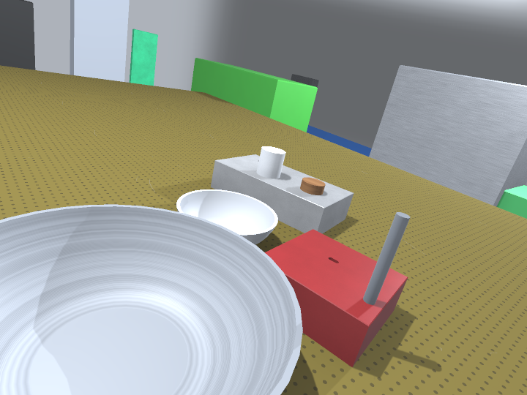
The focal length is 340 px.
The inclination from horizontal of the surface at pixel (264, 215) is 66 degrees.
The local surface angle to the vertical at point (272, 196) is 0 degrees.
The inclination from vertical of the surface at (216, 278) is 40 degrees.
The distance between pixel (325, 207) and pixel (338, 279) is 125 mm.
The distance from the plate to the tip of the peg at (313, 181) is 11 mm.
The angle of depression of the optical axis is 21 degrees.
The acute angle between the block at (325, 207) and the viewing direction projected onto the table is 59 degrees.
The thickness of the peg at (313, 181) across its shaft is 27 mm.
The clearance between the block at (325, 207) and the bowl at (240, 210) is 38 mm.
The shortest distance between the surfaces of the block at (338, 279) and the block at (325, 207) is 51 mm.
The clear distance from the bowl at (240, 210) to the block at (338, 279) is 21 mm.
